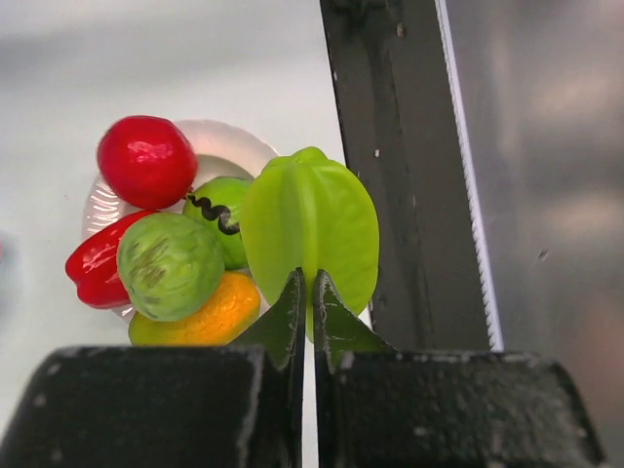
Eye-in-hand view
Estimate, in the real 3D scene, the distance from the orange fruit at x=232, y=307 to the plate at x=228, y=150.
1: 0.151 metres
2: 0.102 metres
1

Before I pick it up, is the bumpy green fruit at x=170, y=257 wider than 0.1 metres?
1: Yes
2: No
2

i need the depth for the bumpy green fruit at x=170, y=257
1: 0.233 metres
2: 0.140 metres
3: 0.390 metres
1

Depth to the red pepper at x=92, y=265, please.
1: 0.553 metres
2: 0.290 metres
2

